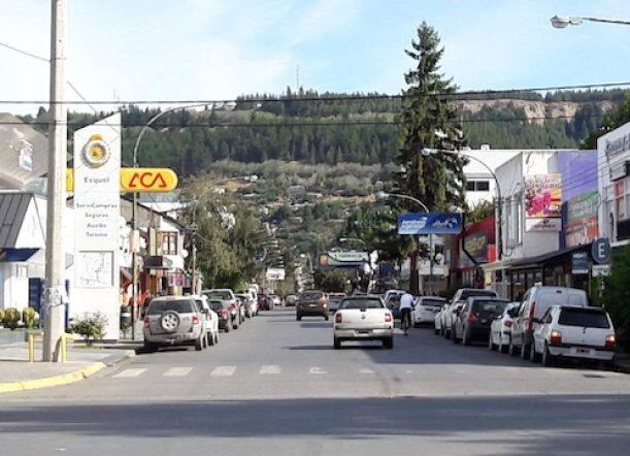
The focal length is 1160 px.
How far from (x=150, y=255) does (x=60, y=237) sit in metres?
49.1

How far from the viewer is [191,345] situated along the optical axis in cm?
3853

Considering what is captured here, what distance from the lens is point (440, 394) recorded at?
21797 millimetres

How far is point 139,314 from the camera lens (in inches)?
2611

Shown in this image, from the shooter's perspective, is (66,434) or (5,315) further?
(5,315)

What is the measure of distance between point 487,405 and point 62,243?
50.6ft

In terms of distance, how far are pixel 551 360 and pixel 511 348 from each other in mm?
4758

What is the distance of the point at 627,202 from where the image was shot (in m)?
46.1

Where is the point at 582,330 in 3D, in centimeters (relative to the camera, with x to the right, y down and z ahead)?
(684, 263, 2970)

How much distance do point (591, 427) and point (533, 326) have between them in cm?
1765

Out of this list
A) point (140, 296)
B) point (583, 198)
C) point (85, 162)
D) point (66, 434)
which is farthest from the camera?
point (140, 296)

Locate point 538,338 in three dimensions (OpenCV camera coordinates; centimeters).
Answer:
(605, 300, 3139)

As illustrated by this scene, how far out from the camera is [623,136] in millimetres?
46281

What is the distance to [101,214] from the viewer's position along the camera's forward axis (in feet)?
137

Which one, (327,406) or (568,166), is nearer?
(327,406)

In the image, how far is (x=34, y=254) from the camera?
151 feet

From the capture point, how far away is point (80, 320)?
1537 inches

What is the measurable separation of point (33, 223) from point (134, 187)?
509 centimetres

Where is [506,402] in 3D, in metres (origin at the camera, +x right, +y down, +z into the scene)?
(3.26, 2.97, 19.73)

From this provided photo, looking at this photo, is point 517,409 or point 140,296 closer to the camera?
point 517,409

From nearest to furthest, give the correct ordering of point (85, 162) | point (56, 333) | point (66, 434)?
point (66, 434) < point (56, 333) < point (85, 162)

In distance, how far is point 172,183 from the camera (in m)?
47.4

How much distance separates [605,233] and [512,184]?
18542 mm
